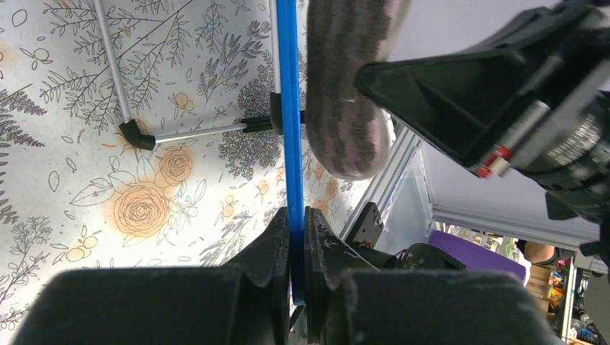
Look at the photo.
The spot at (162, 211) appears at a camera distance of 23.9 cm.
In this image, the depth of the spot at (504, 156) is roughly 17.0 cm.
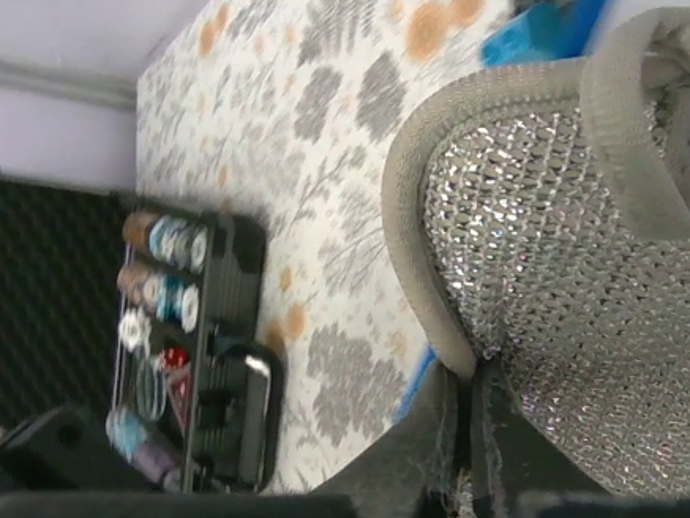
The spot at (270, 33) appears at a camera distance of 64.0 cm.
In this image, the depth of the spot at (161, 365) is roughly 66.6 cm.
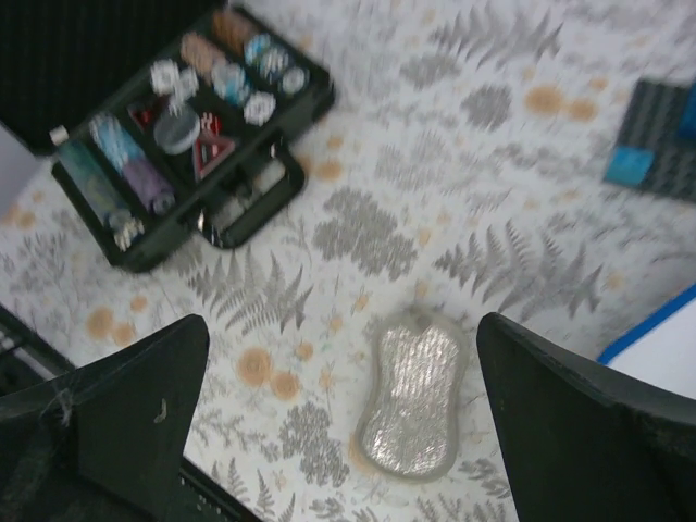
The spot at (176, 236) appears at a camera distance of 54.6 cm.
In this image, the depth of the spot at (595, 321) is roughly 42.8 cm.
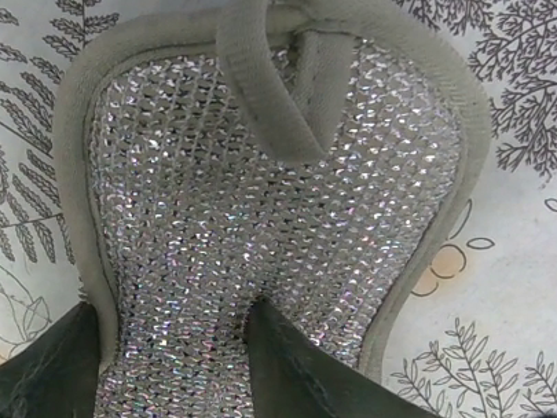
The spot at (290, 371) appears at a camera distance of 9.9 cm.
In this image, the depth of the spot at (383, 117) is roughly 13.3 cm.
